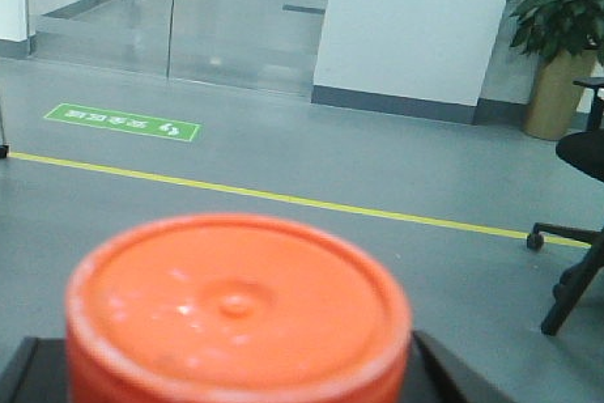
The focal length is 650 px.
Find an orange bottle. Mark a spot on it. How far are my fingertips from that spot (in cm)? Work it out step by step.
Where the fingertips would meet: at (216, 361), depth: about 12.0 cm
Orange bottle: at (237, 340), depth: about 7.7 cm
Forward = object depth - fingertip depth = 7.7 - 12.0 = -4.3 cm
Right of the fingertips: about 0.2 cm
Down from the fingertips: about -1.3 cm
Straight-line distance = sqrt(forward^2 + right^2 + down^2) = sqrt((-4.3)^2 + 0.2^2 + (-1.3)^2) = 4.5 cm
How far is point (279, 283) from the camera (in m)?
0.087
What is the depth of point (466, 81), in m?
3.781
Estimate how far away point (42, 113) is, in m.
3.370
